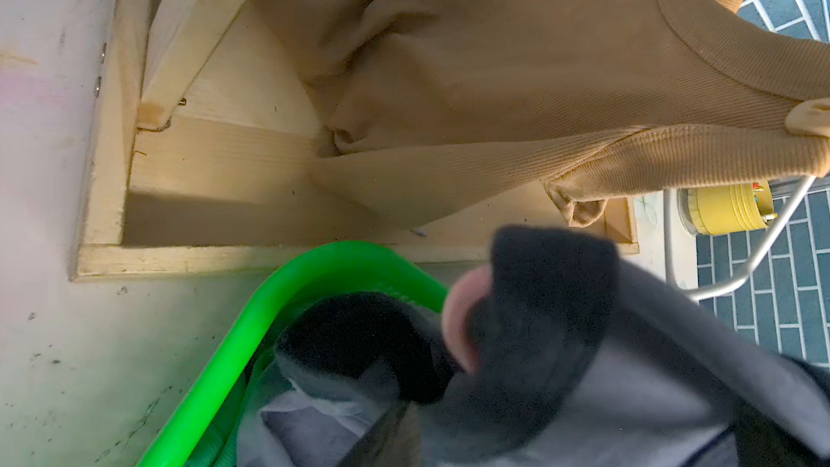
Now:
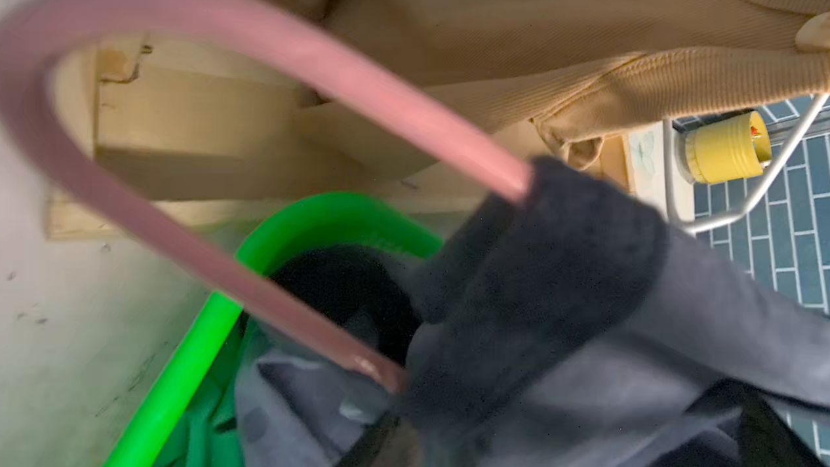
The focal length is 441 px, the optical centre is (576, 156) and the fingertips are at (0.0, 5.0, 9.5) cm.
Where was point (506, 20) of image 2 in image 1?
[519, 84]
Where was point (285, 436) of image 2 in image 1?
out of view
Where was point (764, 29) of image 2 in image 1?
[757, 109]
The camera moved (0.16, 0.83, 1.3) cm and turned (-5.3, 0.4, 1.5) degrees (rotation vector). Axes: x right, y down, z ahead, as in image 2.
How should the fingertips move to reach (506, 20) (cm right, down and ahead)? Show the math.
In image 1: (519, 84)
Lens distortion: small, but non-square pixels can throw off triangulation
Depth by eye ≈ 25.6 cm
Right of the camera ≈ -4.1 cm
Down from the camera ≈ -7.4 cm
Offset = (right, down, depth) - fingertips = (-4.1, -7.4, 25.6) - (0.0, 5.0, 9.5) = (-4.1, -12.4, 16.1) cm
Would closing now pinch that exact spot? no
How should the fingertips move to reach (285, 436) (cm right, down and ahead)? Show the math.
In image 1: out of view, so can't triangulate
Depth by eye ≈ 24.7 cm
Right of the camera ≈ -16.3 cm
Down from the camera ≈ 14.6 cm
Offset = (right, down, depth) - fingertips = (-16.3, 14.6, 24.7) - (0.0, 5.0, 9.5) = (-16.3, 9.6, 15.2) cm
Would closing now pinch that exact spot? no
